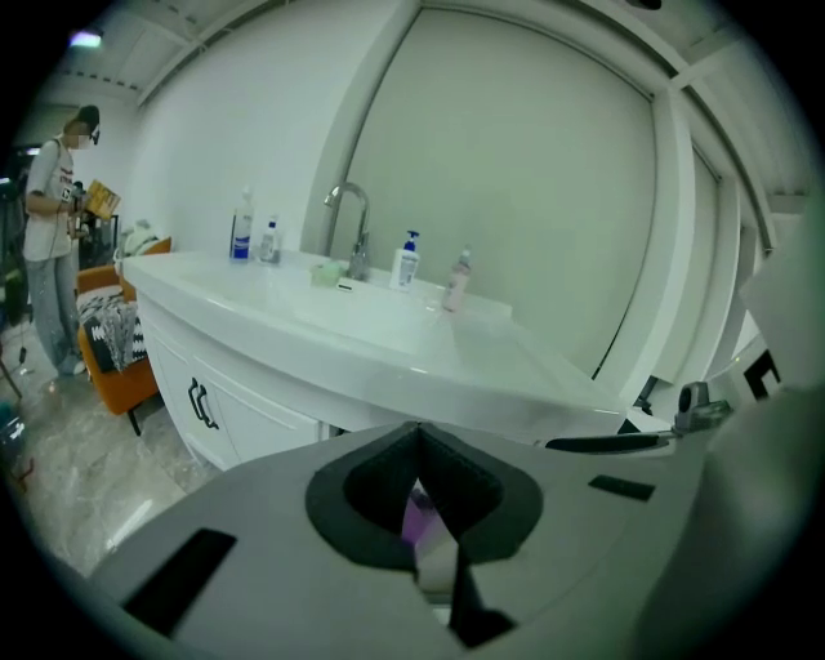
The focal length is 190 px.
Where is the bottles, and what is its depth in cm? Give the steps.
Position in the image: (409, 259)
Edge pixels: (402, 286), (411, 231)
Size in pixels = √((411 - 402)² + (286 - 231)²) = 56 px
Actual size ≈ 15.4 cm
Depth = focal length · actual size / size in pixels = 190 · 15.4 / 56 = 52.2 cm
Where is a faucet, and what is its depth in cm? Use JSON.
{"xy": [359, 258], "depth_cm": 52.4}
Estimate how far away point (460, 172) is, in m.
0.63
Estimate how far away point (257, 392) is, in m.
0.23
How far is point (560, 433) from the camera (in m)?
0.16
